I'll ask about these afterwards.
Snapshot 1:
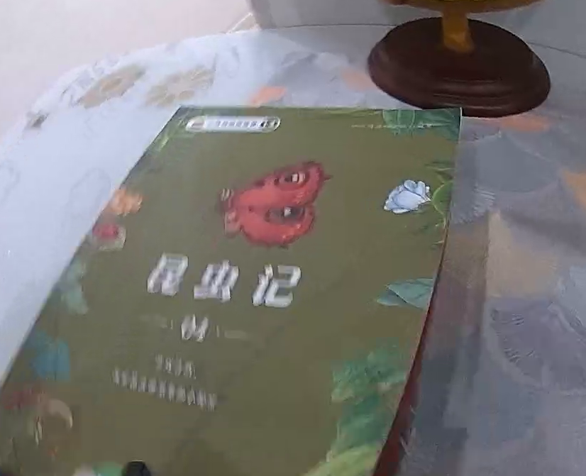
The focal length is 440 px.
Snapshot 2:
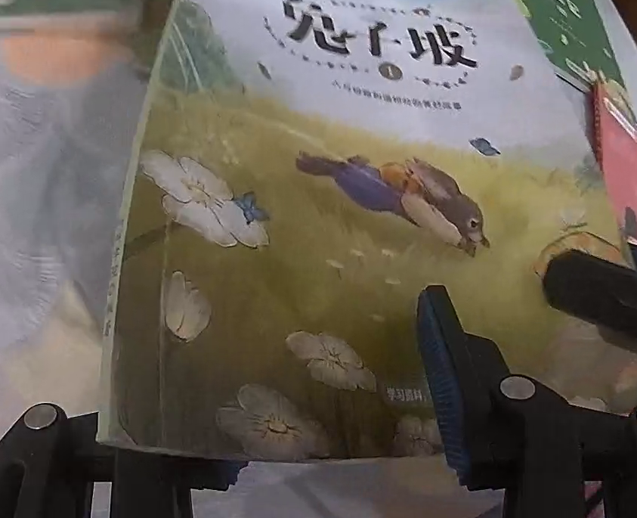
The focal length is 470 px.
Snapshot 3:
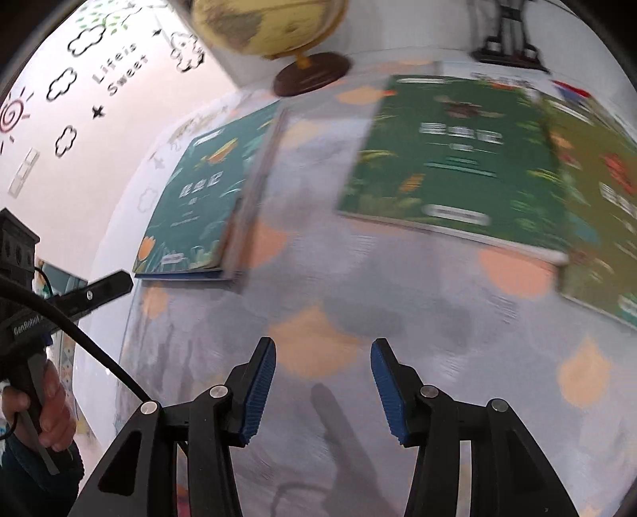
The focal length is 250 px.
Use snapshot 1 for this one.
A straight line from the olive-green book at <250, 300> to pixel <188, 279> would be 2.9 centimeters long.
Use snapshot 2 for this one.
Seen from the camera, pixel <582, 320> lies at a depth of 12.9 centimeters.
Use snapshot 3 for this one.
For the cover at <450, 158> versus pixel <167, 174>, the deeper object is pixel <167, 174>.
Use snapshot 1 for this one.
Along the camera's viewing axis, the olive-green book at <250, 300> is 15.1 centimeters out.
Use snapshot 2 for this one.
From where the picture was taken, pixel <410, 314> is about 12.7 centimeters away.
